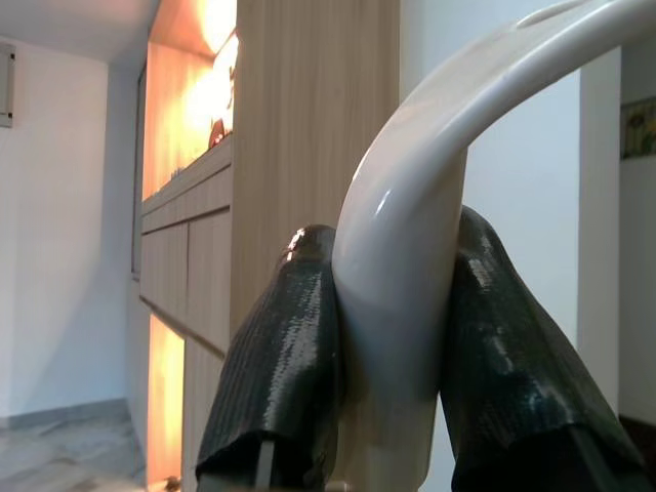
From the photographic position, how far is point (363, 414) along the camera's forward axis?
0.08 m

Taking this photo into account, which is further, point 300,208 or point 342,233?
point 300,208

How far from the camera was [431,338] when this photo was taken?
2.68 inches

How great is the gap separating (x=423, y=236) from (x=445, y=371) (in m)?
0.02

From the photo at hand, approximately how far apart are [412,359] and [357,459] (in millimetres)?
29

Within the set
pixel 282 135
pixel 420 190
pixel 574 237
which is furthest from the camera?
pixel 282 135

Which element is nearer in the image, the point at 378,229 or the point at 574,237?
the point at 378,229

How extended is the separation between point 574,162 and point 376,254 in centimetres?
78.5

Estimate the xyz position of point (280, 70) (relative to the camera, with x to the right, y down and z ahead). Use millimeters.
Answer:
(-105, -366, 893)

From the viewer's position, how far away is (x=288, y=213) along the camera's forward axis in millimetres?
904

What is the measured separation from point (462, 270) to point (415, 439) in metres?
0.04

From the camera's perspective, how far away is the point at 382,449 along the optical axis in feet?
0.26

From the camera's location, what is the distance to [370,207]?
0.205 ft

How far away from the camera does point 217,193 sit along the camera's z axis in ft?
3.07

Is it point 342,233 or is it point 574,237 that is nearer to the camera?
point 342,233

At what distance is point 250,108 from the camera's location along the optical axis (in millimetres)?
862

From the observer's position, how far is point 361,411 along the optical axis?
0.254 feet

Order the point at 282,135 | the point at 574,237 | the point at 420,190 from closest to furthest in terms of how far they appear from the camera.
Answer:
the point at 420,190 → the point at 574,237 → the point at 282,135

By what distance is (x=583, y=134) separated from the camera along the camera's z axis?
71.3cm

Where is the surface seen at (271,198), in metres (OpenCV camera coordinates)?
(-0.123, -0.088, 0.883)

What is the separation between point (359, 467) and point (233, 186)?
80.7 cm

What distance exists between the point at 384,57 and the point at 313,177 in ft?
1.31

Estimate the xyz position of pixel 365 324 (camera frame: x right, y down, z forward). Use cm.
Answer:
(0.6, 1.4, 6.8)
